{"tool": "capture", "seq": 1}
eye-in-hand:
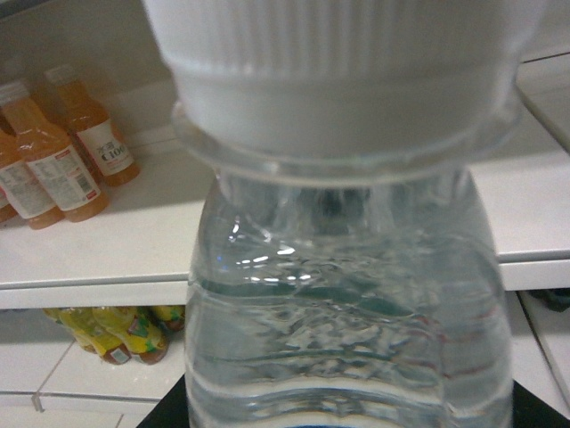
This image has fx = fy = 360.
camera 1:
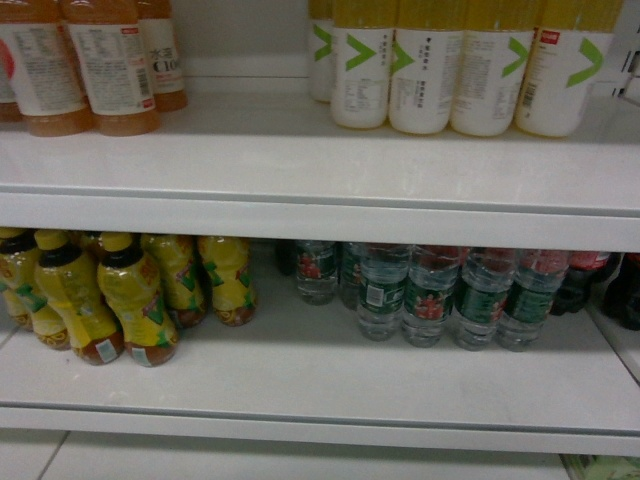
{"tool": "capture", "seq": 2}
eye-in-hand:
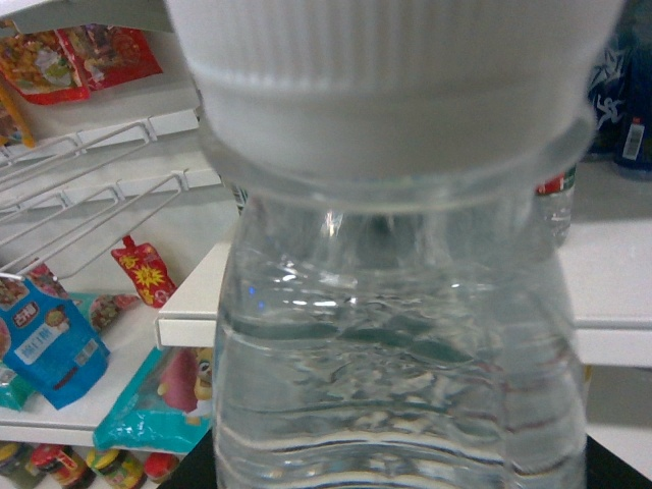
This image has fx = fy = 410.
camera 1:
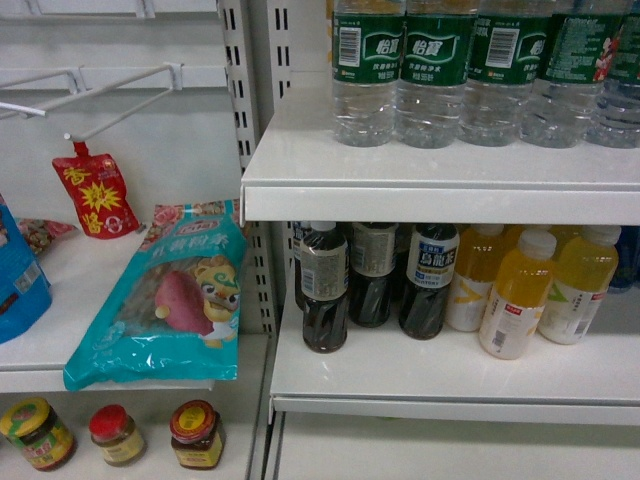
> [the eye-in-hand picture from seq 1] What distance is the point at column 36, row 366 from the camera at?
It's roughly 75.9 centimetres from the lens.
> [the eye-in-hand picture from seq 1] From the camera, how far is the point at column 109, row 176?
Roughly 60.2 centimetres.
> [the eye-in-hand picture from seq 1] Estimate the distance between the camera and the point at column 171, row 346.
Its depth is about 68.4 centimetres.
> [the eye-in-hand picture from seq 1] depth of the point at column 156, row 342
65.6 centimetres from the camera.
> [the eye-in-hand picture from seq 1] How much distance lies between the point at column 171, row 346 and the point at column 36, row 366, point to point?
That's roughly 33.2 centimetres.
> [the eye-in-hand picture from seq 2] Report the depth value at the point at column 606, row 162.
Maybe 49.1 centimetres.
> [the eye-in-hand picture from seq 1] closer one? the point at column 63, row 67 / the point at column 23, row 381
It looks like the point at column 63, row 67 is nearer.
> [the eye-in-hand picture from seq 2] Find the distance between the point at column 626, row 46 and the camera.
Roughly 42.2 centimetres from the viewpoint.
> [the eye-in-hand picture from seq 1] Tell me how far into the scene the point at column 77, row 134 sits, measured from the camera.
Close to 56.1 centimetres.
